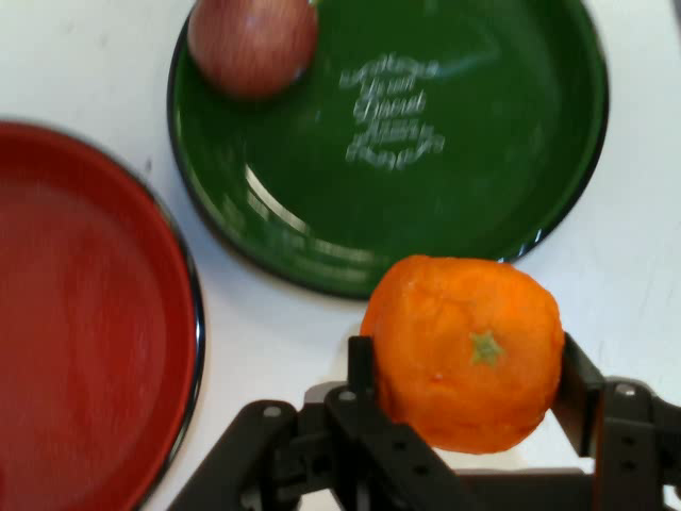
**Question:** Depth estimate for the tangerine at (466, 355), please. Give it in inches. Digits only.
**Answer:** 6.1

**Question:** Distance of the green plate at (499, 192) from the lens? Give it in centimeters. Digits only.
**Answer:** 34.5

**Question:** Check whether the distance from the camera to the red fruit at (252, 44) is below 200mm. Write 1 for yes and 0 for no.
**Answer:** 0

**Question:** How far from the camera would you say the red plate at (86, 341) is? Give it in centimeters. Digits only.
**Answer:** 35.0

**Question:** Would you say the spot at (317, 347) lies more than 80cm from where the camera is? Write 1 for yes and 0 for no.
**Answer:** 0

